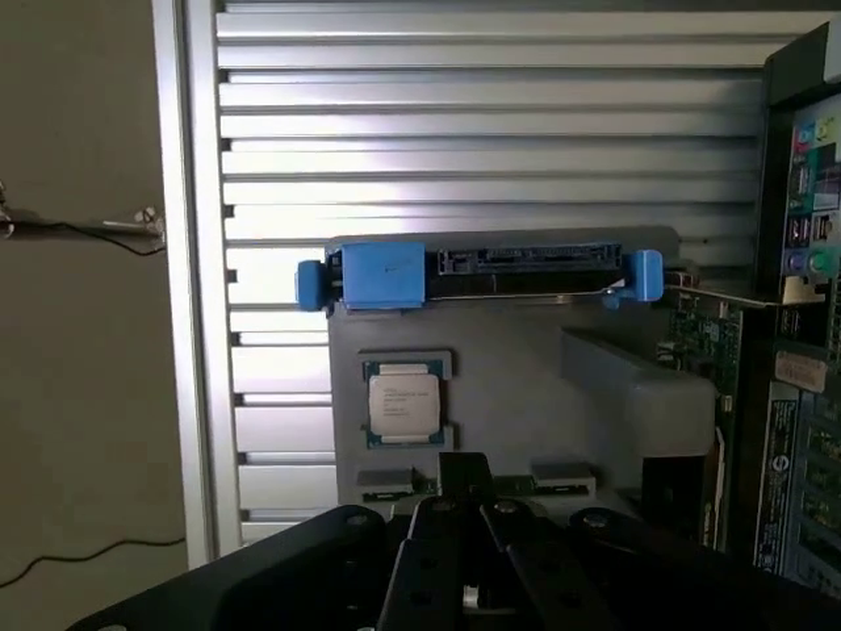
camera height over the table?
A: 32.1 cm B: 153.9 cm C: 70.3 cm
A
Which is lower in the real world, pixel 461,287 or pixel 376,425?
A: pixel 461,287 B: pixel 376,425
B
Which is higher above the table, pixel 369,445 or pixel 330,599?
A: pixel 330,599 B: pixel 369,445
A
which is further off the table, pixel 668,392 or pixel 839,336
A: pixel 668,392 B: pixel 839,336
A
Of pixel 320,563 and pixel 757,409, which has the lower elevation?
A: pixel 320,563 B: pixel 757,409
B
